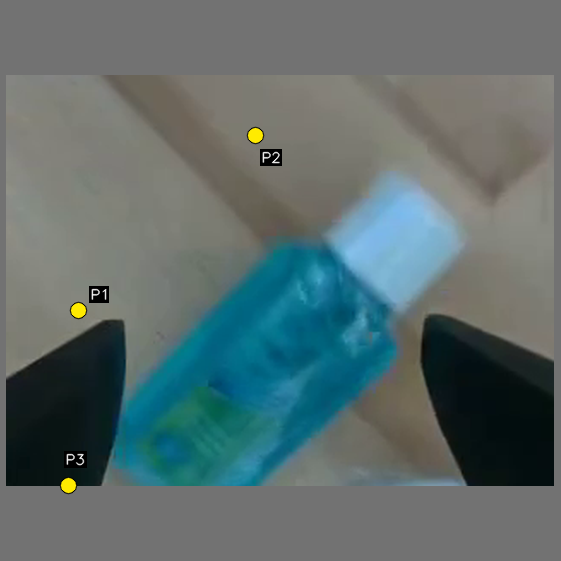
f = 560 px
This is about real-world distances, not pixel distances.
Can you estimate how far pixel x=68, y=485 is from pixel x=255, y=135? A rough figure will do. approx. 0.09m
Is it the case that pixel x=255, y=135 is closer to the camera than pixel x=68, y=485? nope
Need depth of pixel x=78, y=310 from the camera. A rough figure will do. approx. 0.15m
